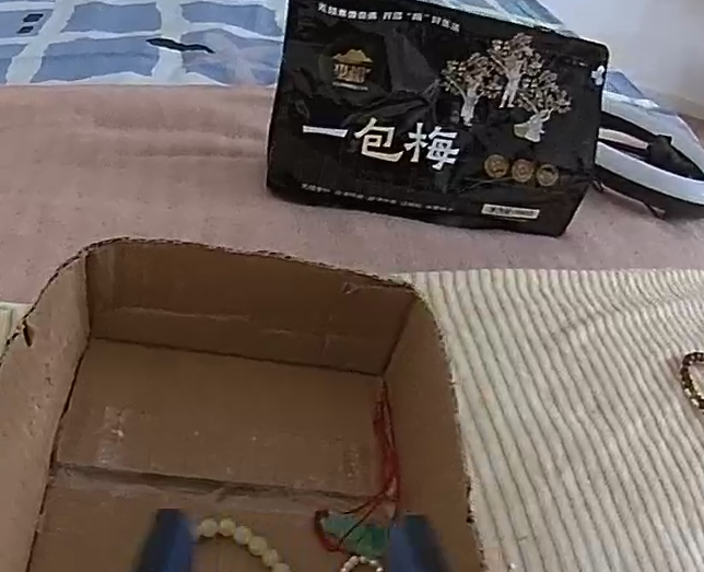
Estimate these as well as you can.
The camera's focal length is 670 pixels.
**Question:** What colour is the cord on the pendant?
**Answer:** The cord on the pendant is red.

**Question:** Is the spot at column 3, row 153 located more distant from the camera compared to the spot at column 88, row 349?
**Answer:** yes

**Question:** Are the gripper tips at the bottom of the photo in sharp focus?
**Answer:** No, the gripper tips at the bottom edge look blurry.

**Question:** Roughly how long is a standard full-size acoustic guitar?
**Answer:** About one metre

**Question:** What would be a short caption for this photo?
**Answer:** Jewellery in a box near a packaged item

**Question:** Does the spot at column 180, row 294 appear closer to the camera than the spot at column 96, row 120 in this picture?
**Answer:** yes

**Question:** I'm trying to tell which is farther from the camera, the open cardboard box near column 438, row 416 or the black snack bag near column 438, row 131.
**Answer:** That would be the black snack bag.

